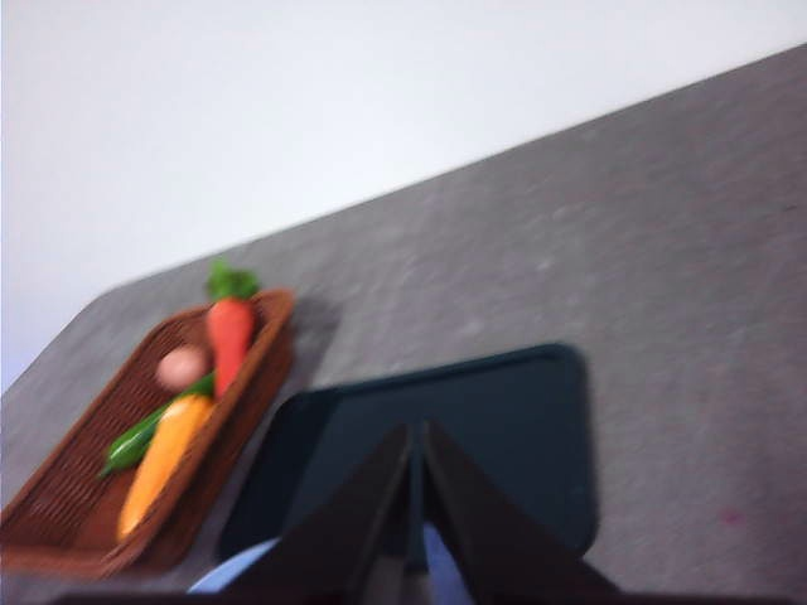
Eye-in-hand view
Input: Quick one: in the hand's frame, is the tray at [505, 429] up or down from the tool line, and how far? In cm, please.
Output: down: 14.6 cm
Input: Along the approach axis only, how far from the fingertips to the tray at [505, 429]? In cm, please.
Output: 21.9 cm
